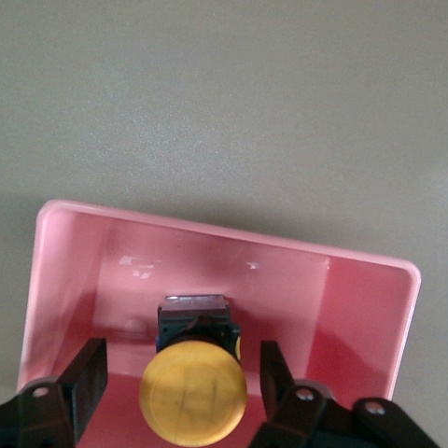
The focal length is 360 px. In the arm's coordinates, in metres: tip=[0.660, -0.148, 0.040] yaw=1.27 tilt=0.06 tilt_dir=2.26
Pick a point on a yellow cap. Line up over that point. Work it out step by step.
Yellow cap: pixel (193, 385)
Where the gripper would land: (185, 356)
Error right in the image ≈ 0.003 m
Error up in the image ≈ 0.006 m (measured parallel to the ground, though from here the point appears below the landing spot)
Image right, in the arm's axes = (cos(yaw), sin(yaw)) = (cos(1.27), sin(1.27)) = (0.296, 0.955)
Image up, in the arm's axes = (-sin(yaw), cos(yaw)) = (-0.955, 0.296)
Move = error right × image right + error up × image up = 0.003 × (0.296, 0.955) + 0.006 × (-0.955, 0.296) = (-0.005, 0.005) m
Goal = tip + move = (0.660, -0.148) + (-0.005, 0.005) = (0.655, -0.143) m
Length of the move = √((-0.005)² + 0.005²) = 0.007 m
Already lined up (within 0.02 m)? 0.007 < 0.02, so yes
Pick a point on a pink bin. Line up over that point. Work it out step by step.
Pink bin: pixel (336, 307)
Where the gripper would land: (185, 356)
Error right in the image ≈ 0.079 m
Error up in the image ≈ 0.013 m
Image right, in the arm's axes = (cos(yaw), sin(yaw)) = (cos(1.27), sin(1.27)) = (0.296, 0.955)
Image up, in the arm's axes = (-sin(yaw), cos(yaw)) = (-0.955, 0.296)
Move = error right × image right + error up × image up = 0.079 × (0.296, 0.955) + 0.013 × (-0.955, 0.296) = (0.011, 0.079) m
Goal = tip + move = (0.660, -0.148) + (0.011, 0.079) = (0.671, -0.069) m
Length of the move = √(0.011² + 0.079²) = 0.080 m
Already lined up (within 0.02 m)? 0.080 ≥ 0.02, so no
